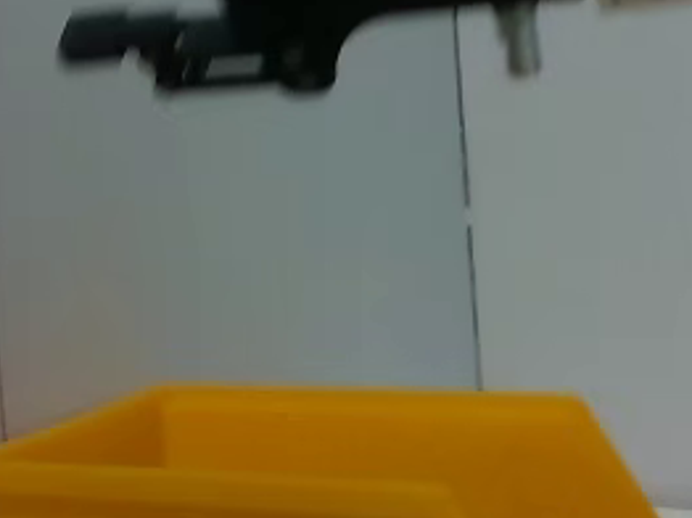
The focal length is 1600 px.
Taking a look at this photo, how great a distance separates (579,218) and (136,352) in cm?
33.0

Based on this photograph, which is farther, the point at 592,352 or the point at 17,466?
the point at 592,352

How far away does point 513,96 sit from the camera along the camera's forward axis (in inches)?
36.25

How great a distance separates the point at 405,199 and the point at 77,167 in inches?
11.08

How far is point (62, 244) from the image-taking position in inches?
24.82

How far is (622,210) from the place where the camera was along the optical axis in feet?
2.96

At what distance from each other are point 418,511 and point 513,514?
0.14 metres

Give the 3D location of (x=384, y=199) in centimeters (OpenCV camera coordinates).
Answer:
(2.0, -3.2, 86.3)

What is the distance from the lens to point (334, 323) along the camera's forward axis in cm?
81.5

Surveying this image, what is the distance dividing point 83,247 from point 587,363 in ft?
1.23

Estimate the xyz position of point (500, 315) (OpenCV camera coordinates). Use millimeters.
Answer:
(89, 33, 943)

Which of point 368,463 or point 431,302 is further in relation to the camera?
point 431,302

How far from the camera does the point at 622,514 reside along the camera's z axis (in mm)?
599

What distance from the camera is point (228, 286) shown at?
73.4 cm

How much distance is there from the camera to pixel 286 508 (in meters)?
0.51

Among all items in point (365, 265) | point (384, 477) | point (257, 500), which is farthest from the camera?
point (365, 265)

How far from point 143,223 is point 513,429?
18.0cm

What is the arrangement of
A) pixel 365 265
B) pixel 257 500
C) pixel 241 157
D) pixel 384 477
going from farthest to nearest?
pixel 365 265 > pixel 241 157 > pixel 384 477 > pixel 257 500

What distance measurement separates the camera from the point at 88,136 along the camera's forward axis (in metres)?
0.64

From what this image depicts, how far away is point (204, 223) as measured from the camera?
0.72 m

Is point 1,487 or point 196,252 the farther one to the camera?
point 196,252

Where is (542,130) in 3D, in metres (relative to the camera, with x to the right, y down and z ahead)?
(0.110, -0.072, 0.915)

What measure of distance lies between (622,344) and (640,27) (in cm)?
17.4
